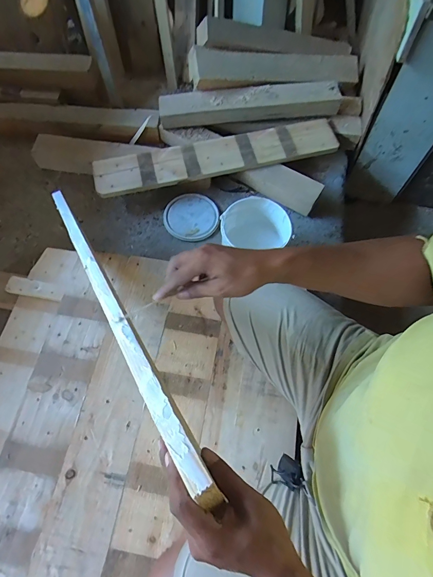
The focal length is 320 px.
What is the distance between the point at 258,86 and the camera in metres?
1.101

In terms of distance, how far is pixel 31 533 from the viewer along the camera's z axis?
1.981 ft

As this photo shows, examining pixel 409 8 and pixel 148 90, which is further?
pixel 148 90

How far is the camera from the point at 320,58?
3.875 feet

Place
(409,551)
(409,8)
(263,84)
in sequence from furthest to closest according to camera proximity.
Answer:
1. (263,84)
2. (409,8)
3. (409,551)

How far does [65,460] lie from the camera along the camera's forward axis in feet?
2.153

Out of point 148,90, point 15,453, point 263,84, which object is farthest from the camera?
point 148,90

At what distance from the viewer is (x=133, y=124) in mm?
1183

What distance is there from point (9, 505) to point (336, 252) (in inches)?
29.84

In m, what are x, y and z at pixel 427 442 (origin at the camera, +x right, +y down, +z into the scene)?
(0.149, 0.109, 0.226)

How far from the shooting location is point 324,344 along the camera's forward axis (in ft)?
1.816

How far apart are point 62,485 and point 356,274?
68.0cm

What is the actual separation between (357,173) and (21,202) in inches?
50.64

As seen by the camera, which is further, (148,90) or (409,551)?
(148,90)

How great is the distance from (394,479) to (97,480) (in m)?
0.597

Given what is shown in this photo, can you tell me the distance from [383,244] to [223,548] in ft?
1.185

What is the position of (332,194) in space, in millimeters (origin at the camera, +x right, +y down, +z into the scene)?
(420, -342, 1158)

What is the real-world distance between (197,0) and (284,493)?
61.86 inches

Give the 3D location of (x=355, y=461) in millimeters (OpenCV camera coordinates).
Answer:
(133, 165, 305)

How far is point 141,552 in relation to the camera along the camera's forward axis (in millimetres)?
595

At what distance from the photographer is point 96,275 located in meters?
0.517

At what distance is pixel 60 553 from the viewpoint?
59.7cm

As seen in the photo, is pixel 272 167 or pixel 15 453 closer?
pixel 15 453
